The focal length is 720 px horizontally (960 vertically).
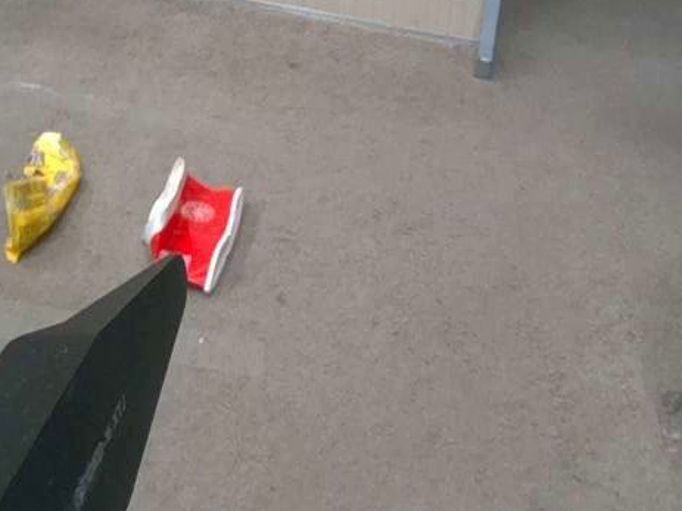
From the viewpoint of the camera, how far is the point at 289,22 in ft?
4.632

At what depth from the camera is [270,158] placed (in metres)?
1.062

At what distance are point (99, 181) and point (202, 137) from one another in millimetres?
162

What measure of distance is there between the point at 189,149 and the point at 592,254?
57.9 cm

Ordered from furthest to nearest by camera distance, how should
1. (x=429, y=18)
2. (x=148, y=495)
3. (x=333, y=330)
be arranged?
(x=429, y=18), (x=333, y=330), (x=148, y=495)

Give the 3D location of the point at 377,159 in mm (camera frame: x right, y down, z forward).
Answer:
(59, -107, 1083)

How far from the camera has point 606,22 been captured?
1599mm

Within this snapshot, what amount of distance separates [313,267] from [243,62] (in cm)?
47.4

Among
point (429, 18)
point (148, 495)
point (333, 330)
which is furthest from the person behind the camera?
point (429, 18)

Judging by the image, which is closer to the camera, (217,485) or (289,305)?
(217,485)

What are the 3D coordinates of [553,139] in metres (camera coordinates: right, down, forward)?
(0.357, -0.146, 1.178)

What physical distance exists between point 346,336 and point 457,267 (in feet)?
0.610

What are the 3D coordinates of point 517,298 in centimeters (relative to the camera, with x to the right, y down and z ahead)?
(22.2, 4.0, 87.9)

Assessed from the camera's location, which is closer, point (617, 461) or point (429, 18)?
point (617, 461)

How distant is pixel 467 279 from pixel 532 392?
0.174m

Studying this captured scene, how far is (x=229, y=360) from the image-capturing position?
763 mm

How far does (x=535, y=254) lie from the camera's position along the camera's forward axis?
0.947m

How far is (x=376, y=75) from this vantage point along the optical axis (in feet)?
4.189

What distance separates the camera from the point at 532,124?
120.7cm

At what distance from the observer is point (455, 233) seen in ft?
3.170

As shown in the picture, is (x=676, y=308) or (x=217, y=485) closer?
(x=217, y=485)

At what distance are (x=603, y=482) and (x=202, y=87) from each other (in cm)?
79.4

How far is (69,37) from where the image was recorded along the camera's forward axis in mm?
1281
